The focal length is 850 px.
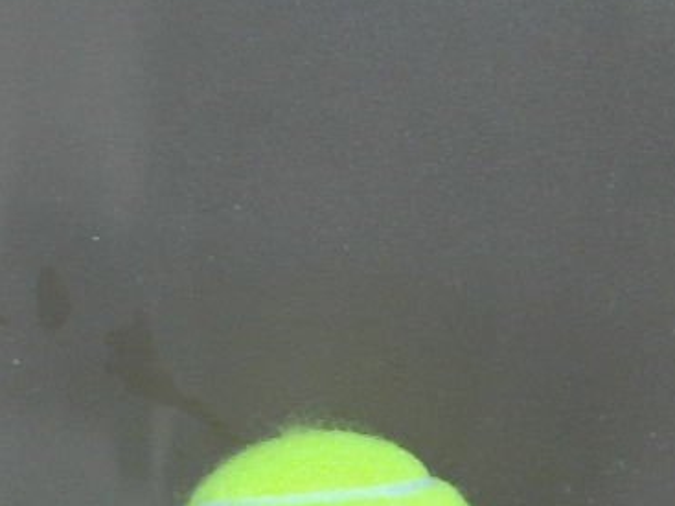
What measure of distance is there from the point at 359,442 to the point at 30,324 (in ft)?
0.280

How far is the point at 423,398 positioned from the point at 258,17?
9.7 centimetres

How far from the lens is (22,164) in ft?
0.646

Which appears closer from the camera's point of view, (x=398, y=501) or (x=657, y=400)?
(x=398, y=501)

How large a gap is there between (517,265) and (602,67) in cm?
5.0

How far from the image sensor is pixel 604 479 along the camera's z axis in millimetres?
204

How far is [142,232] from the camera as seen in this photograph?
198 millimetres

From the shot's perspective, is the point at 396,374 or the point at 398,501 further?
the point at 396,374

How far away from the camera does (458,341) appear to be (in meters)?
0.201

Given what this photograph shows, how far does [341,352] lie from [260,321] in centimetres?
2.0

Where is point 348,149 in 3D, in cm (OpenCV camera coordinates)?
(0.3, -2.4, 19.8)

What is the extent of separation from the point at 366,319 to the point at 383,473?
4.8 centimetres

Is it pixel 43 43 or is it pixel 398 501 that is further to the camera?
pixel 43 43

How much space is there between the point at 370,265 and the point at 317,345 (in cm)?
2.2

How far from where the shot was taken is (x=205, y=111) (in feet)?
0.645

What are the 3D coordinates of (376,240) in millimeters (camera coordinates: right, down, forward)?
(9, -3, 199)

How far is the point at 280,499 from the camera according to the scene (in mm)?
151

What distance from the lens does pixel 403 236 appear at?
199 mm

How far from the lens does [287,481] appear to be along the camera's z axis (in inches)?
6.10

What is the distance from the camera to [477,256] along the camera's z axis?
200 millimetres

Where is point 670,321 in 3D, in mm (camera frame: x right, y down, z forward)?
(76, 15, 201)
